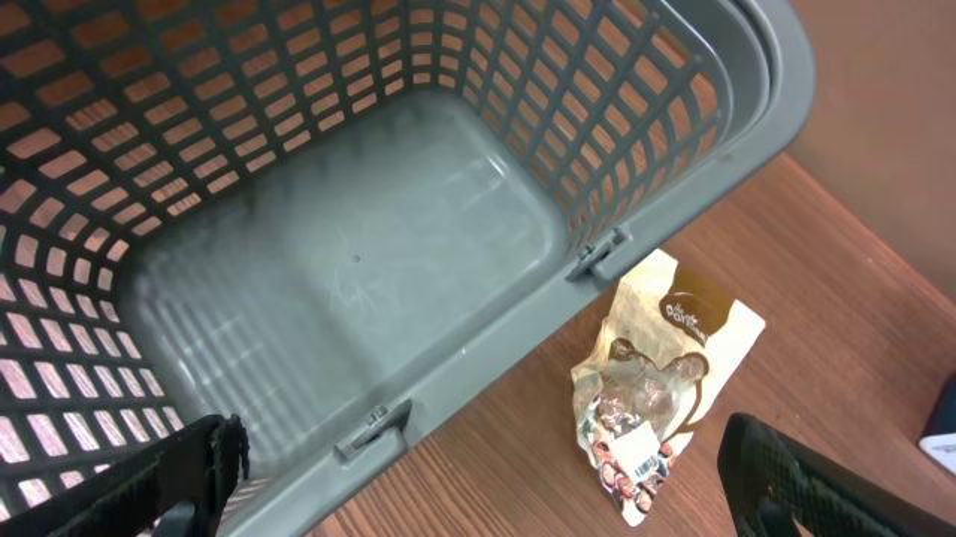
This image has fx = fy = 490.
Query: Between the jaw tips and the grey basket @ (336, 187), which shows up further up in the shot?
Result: the grey basket @ (336, 187)
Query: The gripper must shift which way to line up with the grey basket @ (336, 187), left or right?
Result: left
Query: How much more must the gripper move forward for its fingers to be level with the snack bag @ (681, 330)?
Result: 30 cm
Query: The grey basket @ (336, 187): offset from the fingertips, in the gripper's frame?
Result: left 13 cm, then down 6 cm, then forward 36 cm
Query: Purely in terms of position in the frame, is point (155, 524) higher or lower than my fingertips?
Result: lower
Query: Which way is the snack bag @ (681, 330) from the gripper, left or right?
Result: right
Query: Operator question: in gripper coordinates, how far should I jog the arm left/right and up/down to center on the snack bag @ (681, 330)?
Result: right 18 cm, then down 17 cm
